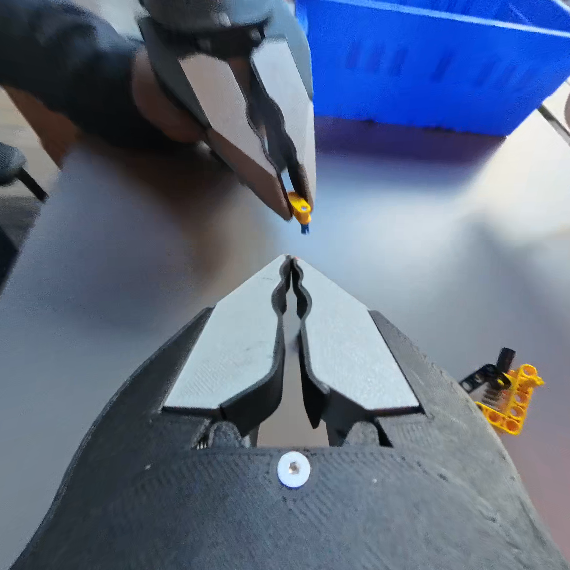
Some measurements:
Which is more close to camera, the surface at column 551, row 142 or the surface at column 60, row 78?
a. the surface at column 551, row 142
b. the surface at column 60, row 78
b.
distance the surface at column 60, row 78 and the surface at column 15, row 9
a. 5 cm
b. 2 cm
a.
Estimate how far from the lens the surface at column 428, row 208 is.
a. 26 cm
b. 104 cm
c. 52 cm
a.
What's the distance to the surface at column 496, row 233 from the camera position?
a. 49 cm
b. 13 cm
c. 25 cm
d. 7 cm
c.
